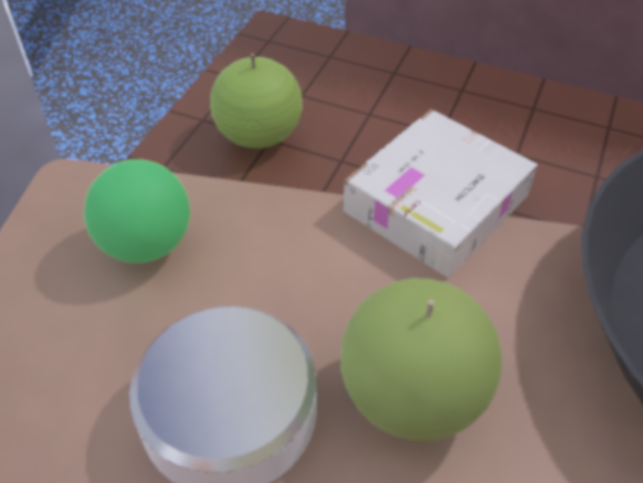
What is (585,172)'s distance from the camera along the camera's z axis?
18.27 inches

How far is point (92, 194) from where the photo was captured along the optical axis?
0.379m

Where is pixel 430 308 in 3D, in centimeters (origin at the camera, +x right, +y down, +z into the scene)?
(4.6, 2.8, 30.1)

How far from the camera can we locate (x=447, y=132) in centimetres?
44.5

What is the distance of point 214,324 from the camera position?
343mm

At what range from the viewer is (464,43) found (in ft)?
2.625

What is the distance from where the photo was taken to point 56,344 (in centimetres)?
37.7

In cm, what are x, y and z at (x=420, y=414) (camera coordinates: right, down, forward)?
(4.1, 7.3, 30.1)

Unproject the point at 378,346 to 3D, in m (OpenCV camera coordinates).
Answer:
(0.024, 0.045, 0.305)

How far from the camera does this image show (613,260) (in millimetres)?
402

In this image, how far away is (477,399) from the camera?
30.5 cm

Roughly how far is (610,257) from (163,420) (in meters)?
0.255

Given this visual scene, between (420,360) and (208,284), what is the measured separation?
5.92 inches

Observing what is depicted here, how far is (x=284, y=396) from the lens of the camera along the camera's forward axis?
0.319 m
